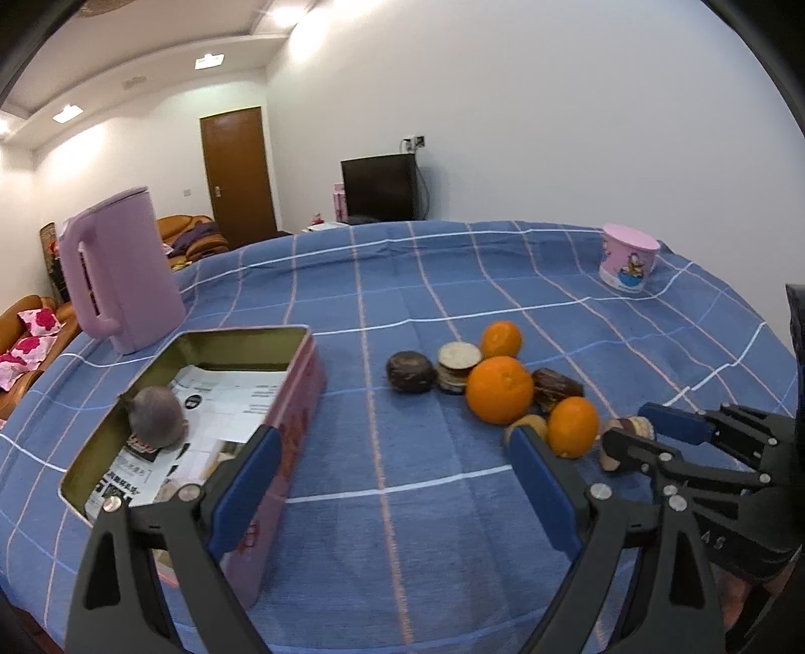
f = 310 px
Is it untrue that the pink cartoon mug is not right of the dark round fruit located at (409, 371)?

Yes

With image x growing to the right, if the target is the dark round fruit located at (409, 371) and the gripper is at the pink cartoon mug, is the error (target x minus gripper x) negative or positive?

Negative

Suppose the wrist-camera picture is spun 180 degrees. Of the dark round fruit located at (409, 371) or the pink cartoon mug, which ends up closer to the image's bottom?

The pink cartoon mug

